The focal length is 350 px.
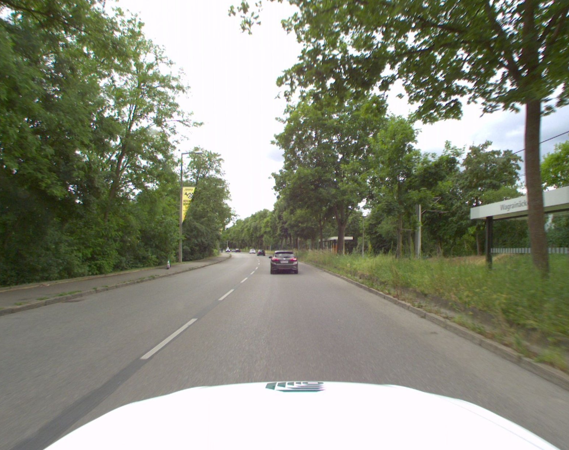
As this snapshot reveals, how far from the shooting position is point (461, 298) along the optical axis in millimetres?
7089

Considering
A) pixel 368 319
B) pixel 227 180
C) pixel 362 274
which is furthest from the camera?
pixel 227 180

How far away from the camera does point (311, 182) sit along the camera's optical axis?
93.6 ft

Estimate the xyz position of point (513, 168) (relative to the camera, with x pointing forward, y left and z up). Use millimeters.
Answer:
(36400, -23479, 5583)

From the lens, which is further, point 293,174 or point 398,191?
point 293,174

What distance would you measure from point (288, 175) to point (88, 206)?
16.8 metres

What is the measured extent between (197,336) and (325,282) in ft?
33.9

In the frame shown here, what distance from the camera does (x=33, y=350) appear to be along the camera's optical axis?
562 centimetres

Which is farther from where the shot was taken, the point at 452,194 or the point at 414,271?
the point at 452,194

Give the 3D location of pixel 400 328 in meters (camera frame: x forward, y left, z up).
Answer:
(6.65, -2.22, -1.96)

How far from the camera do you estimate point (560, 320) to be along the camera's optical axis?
4.49m

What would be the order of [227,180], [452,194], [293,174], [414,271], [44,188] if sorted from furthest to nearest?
[227,180] → [452,194] → [293,174] → [44,188] → [414,271]

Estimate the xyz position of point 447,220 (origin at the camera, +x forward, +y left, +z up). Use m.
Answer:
(42.93, -19.84, 0.48)

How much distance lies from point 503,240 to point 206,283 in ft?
106

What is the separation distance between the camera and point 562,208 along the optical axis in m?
9.15

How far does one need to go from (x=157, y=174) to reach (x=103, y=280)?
8.34 m

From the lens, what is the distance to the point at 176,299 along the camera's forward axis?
440 inches

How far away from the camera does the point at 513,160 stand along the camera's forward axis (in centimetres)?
3661

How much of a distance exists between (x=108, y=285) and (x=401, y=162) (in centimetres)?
1305

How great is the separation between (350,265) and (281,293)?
718 centimetres

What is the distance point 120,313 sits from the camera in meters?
8.90

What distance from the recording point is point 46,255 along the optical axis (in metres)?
14.9
